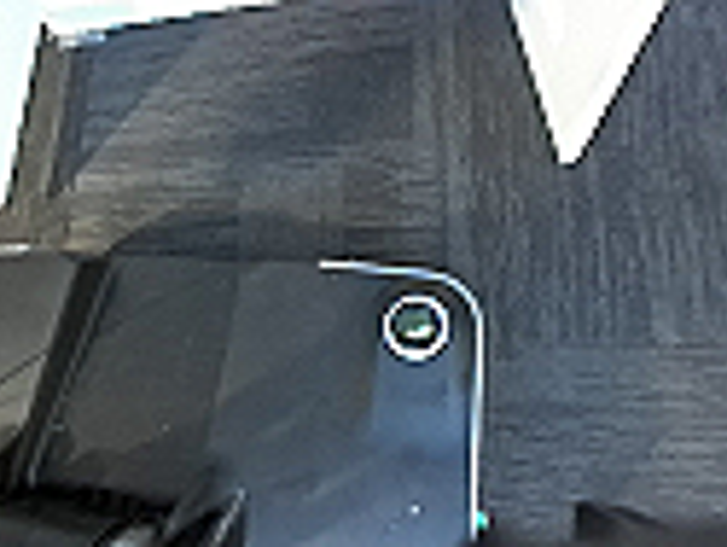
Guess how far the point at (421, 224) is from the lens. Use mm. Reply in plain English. From the lens, the point at (421, 224) is about 766 mm away.
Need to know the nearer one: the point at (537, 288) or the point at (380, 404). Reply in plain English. Out of the point at (537, 288) and the point at (380, 404), closest to the camera is the point at (380, 404).
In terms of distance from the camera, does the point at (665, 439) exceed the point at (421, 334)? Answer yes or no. Yes.
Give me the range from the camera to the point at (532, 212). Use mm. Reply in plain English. The camera is separated from the point at (532, 212) by 748 mm.
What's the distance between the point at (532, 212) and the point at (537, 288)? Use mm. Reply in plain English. Between the point at (532, 212) and the point at (537, 288), the distance is 112 mm.
